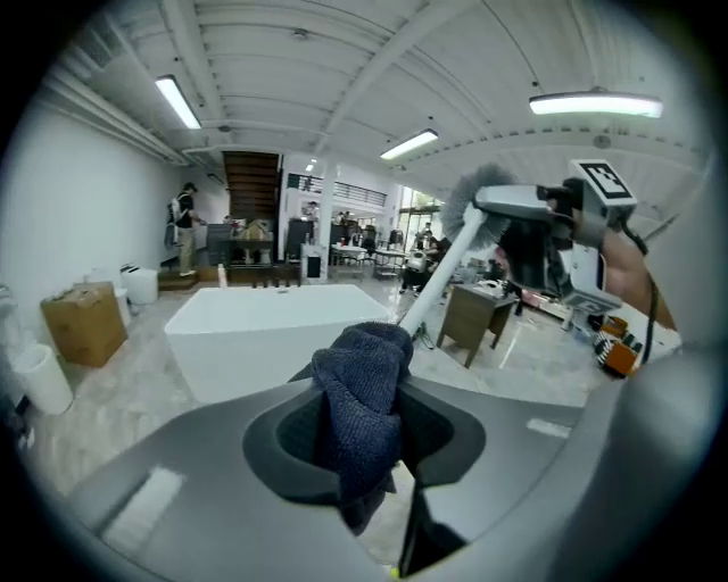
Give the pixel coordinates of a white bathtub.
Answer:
[273,324]

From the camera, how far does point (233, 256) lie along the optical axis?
2.843 metres

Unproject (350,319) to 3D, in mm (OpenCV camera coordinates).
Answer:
(-89, 208, 1127)

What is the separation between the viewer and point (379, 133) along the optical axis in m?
2.315

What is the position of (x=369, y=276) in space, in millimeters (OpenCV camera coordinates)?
(124, -311, 4414)

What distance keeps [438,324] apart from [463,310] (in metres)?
0.910

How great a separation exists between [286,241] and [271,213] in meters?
1.225

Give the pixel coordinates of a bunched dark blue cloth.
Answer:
(361, 382)

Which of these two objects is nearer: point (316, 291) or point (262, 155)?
point (316, 291)

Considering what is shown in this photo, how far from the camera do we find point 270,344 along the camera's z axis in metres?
0.919

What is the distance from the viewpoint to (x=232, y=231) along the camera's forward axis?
2713 mm

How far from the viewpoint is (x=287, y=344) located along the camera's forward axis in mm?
969

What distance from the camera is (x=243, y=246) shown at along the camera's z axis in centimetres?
271.3

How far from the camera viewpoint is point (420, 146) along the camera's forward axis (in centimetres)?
253.0

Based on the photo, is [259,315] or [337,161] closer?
[259,315]

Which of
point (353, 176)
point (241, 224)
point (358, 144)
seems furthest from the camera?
point (353, 176)

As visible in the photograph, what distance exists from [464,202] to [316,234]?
3866mm

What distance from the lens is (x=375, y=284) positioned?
12.738 ft

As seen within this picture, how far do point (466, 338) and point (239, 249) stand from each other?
3911 millimetres
